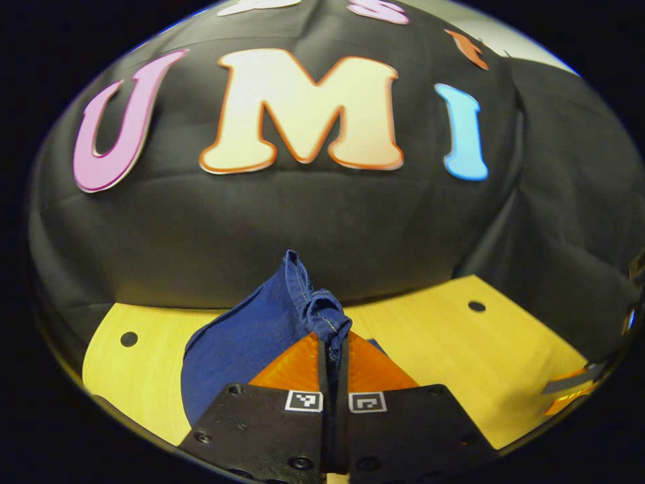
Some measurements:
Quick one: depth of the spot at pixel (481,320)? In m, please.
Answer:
0.338 metres
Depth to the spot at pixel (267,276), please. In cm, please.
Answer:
38.5 centimetres
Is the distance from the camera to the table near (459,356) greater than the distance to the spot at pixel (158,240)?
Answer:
No
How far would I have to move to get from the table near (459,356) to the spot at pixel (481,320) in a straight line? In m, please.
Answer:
0.132 metres
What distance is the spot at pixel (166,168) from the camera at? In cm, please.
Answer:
26.3 centimetres
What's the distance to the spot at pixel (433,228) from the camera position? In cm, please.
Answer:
40.4 centimetres
